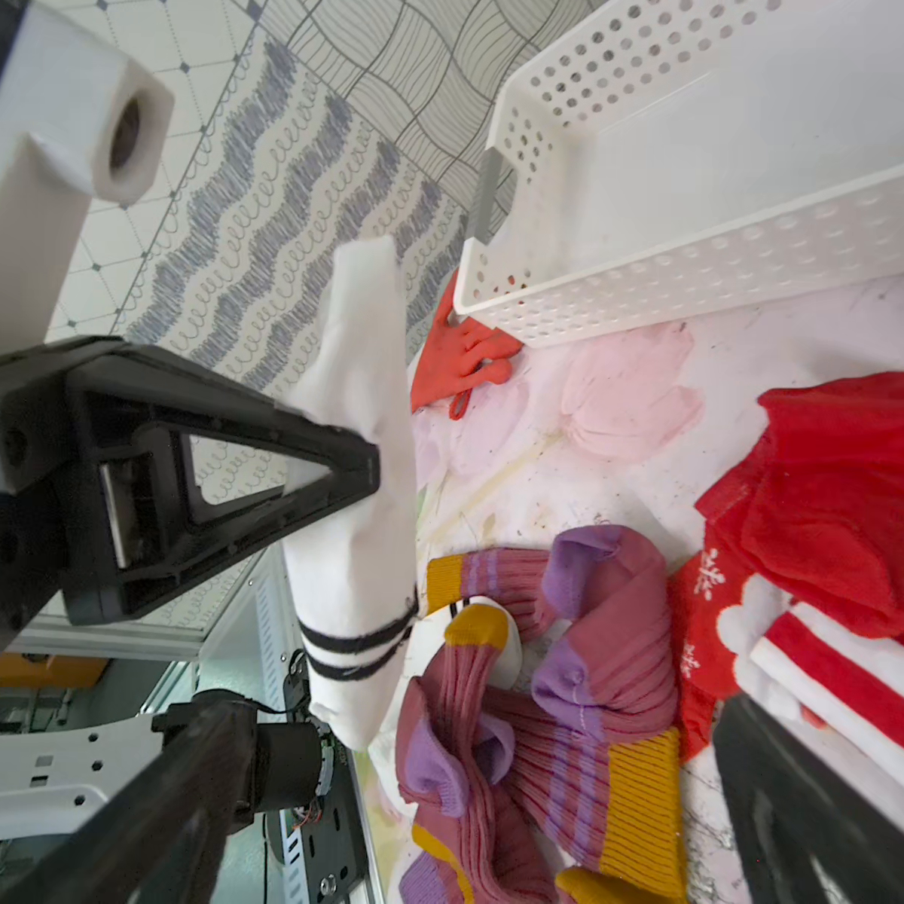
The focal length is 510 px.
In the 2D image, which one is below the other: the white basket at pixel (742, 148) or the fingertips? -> In the 2D image, the fingertips are below the white basket at pixel (742, 148).
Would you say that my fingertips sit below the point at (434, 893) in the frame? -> No.
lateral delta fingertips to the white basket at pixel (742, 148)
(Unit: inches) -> My estimate is 7.0 inches to the right.
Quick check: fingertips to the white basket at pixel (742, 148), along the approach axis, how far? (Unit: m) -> Roughly 0.322 meters.
